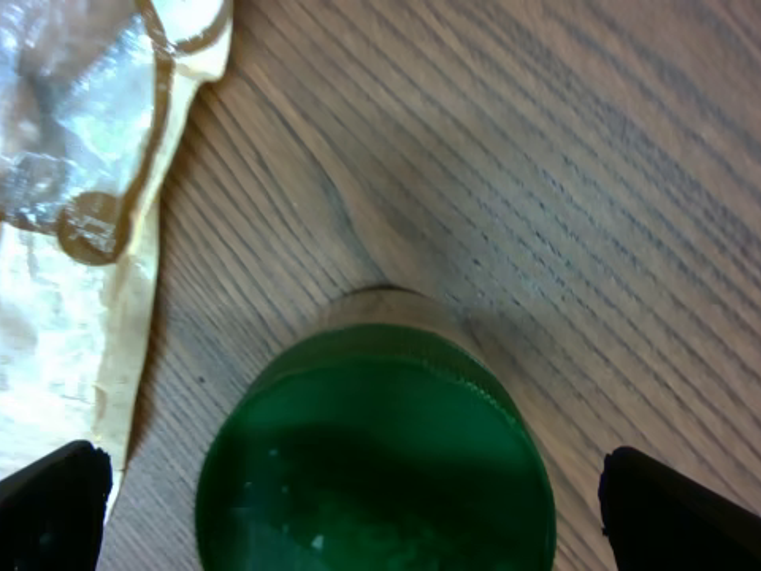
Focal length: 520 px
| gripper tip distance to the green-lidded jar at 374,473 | 0.8 centimetres |
